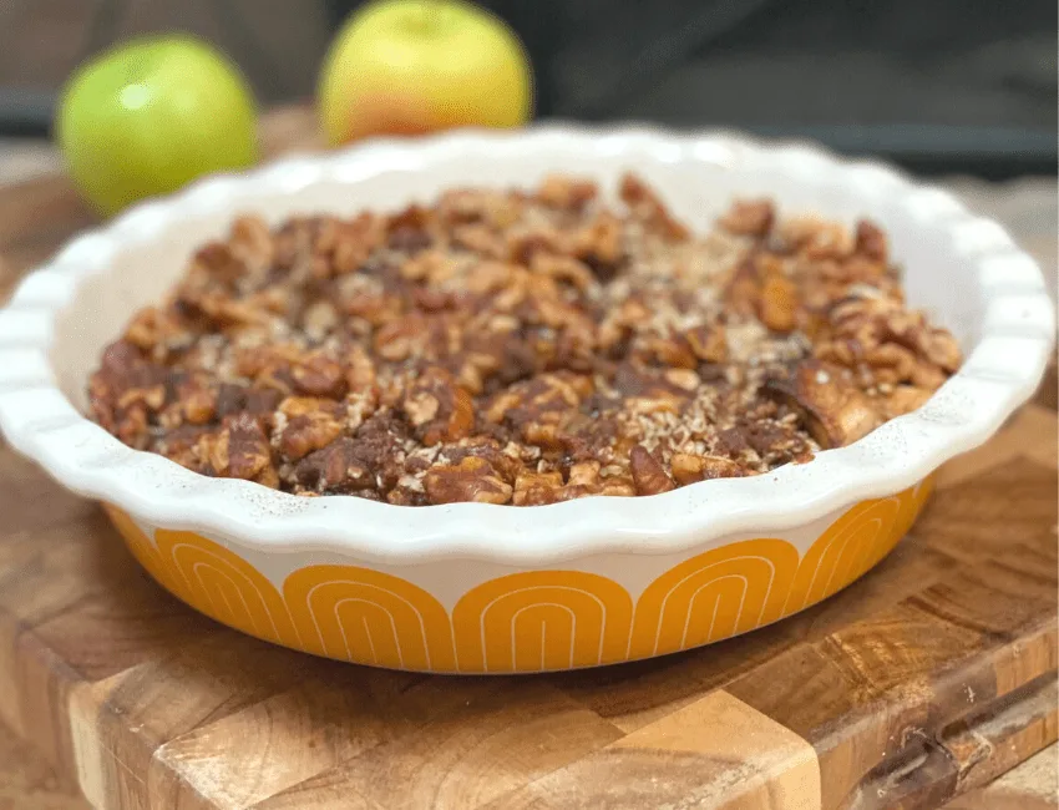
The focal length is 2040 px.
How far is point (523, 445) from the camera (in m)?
0.530
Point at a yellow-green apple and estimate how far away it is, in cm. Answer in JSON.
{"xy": [155, 119], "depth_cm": 73.8}
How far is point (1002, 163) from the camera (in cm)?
91.4
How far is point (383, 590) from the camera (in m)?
0.484
